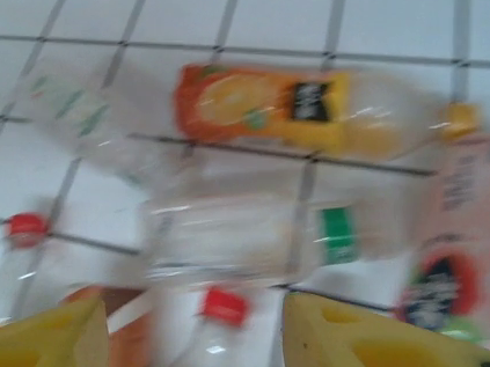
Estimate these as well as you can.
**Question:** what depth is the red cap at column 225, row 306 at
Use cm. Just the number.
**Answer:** 27.8

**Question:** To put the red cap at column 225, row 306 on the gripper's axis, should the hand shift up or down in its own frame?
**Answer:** down

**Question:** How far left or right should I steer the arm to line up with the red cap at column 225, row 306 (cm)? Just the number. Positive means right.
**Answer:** 2.3

